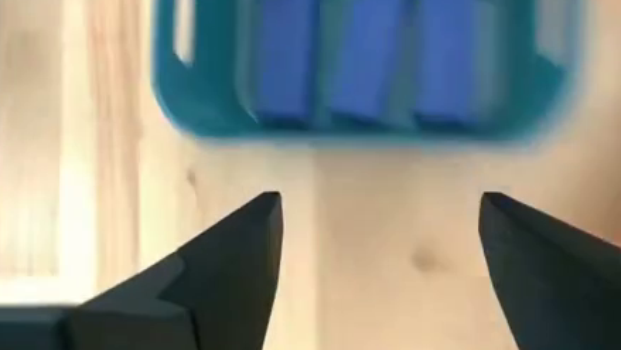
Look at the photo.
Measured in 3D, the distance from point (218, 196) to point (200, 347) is six inches.
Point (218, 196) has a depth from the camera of nine inches.
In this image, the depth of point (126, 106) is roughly nine inches.
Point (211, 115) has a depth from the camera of eight inches.
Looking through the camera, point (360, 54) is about eight inches away.
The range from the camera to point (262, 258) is four inches.
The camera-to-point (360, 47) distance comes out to eight inches.
